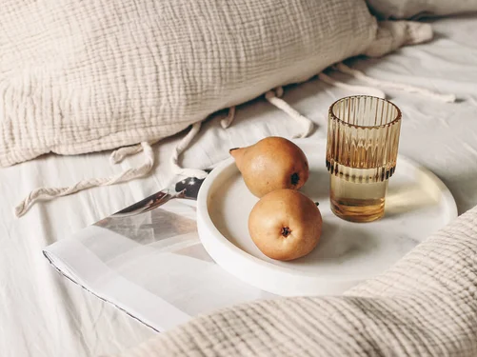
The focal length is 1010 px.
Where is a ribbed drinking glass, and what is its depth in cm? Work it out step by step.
Location: (362, 155)
Endpoints: (355, 221), (367, 96)
Span in pixels = √((367 − 355)² + (221 − 96)²) = 126 px
True span ≈ 13.3 cm
Distance = focal length × true span ÷ span in pixels = 1010 × 13.3 ÷ 126 = 106.6 cm
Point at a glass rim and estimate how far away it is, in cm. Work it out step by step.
Location: (365, 127)
Endpoints: (328, 110), (401, 115)
Span in pixels = √((401 − 328)² + (115 − 110)²) = 73 px
True span ≈ 7.6 cm
Distance = focal length × true span ÷ span in pixels = 1010 × 7.6 ÷ 73 = 105.2 cm
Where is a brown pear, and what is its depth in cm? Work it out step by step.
Location: (271, 166)
Endpoints: (235, 163), (308, 168)
Span in pixels = √((308 − 235)² + (168 − 163)²) = 73 px
True span ≈ 7.8 cm
Distance = focal length × true span ÷ span in pixels = 1010 × 7.8 ÷ 73 = 107.9 cm
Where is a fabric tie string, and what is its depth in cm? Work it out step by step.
Location: (89, 183)
Endpoints: (15, 208), (153, 161)
Span in pixels = √((153 − 15)² + (208 − 161)²) = 146 px
True span ≈ 17.0 cm
Distance = focal length × true span ÷ span in pixels = 1010 × 17.0 ÷ 146 = 117.6 cm
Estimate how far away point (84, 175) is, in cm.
121.1
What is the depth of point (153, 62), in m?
1.224
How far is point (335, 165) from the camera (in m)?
1.076
